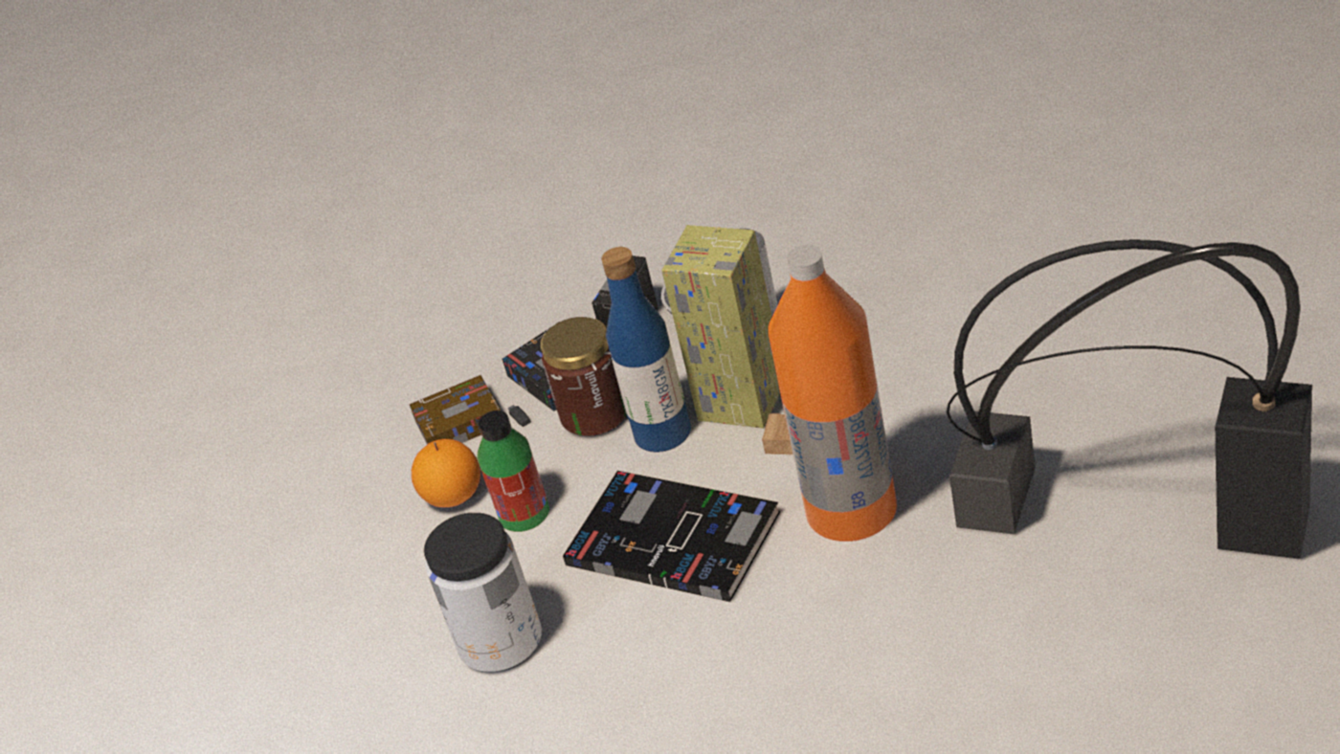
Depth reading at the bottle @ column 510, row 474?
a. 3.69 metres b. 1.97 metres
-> b.
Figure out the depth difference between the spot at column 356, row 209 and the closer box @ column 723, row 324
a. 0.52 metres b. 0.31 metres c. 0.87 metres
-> a.
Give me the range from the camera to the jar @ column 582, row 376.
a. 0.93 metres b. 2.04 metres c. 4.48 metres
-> b.
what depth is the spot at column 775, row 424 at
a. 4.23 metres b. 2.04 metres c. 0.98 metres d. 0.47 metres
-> b.
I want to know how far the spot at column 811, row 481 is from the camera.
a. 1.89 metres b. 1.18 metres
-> a.
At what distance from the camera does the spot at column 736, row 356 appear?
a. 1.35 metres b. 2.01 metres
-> b.
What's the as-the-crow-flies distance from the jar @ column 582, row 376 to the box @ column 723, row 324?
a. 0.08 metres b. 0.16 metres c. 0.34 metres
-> b.
